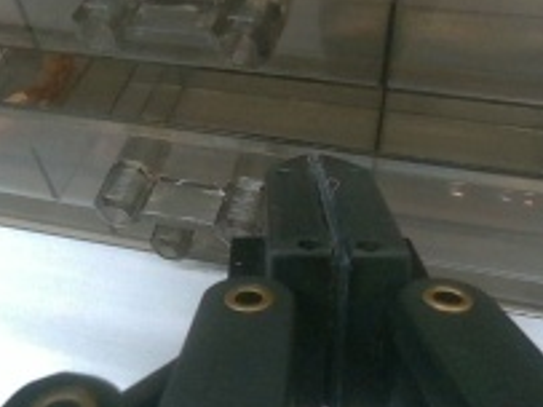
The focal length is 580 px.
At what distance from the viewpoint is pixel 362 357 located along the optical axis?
0.249 ft

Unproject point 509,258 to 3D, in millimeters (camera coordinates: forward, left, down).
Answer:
(103, -41, 9)

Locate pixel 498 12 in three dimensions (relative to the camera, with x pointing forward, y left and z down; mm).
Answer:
(92, -36, -30)

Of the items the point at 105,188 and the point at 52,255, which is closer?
the point at 105,188

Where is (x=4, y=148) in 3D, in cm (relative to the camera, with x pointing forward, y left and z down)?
(10.6, 4.9, -1.0)

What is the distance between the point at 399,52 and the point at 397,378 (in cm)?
5.5

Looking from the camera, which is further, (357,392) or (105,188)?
(105,188)

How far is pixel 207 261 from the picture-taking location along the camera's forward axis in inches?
6.34

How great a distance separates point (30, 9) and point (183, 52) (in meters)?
0.032

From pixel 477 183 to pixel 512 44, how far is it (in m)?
0.025

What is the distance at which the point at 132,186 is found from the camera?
104mm

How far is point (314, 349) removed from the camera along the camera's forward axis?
0.074 meters

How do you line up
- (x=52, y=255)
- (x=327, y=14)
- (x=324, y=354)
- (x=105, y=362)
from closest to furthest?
(x=324, y=354) → (x=327, y=14) → (x=105, y=362) → (x=52, y=255)

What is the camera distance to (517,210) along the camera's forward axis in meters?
0.093

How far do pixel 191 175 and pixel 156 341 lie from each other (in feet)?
0.221

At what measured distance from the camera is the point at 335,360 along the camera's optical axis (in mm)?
75

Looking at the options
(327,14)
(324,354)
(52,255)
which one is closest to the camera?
(324,354)

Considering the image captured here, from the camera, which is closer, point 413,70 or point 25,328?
point 413,70

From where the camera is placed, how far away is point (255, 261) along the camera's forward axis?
0.084 metres

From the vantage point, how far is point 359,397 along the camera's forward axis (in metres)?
0.077

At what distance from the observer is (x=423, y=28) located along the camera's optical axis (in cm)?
9.6
